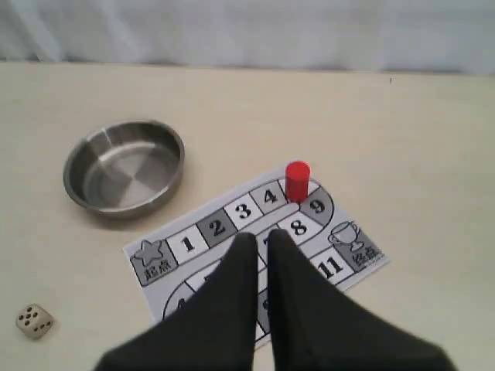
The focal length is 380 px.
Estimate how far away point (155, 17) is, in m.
0.69
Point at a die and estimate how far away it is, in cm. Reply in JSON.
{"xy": [33, 321], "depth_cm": 45.2}
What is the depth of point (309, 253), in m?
0.51
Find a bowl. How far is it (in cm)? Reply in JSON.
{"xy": [122, 171], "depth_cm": 61.8}
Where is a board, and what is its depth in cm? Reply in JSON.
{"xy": [172, 260], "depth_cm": 52.1}
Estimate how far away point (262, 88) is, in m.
0.73
